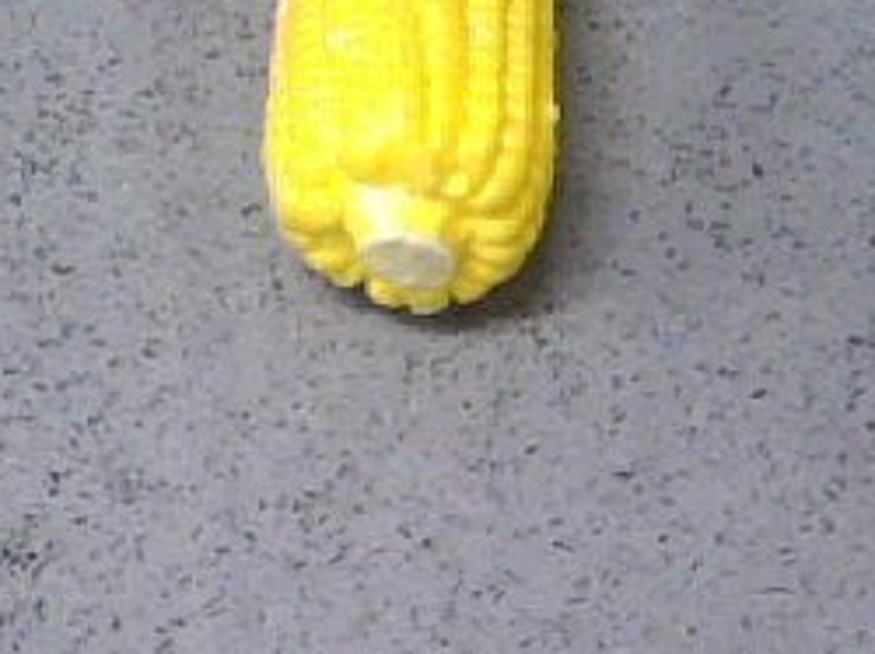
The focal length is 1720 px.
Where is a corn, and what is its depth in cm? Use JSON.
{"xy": [414, 47], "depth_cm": 28.8}
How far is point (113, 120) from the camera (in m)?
0.339
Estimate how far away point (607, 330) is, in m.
0.314
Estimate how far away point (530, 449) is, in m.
0.301
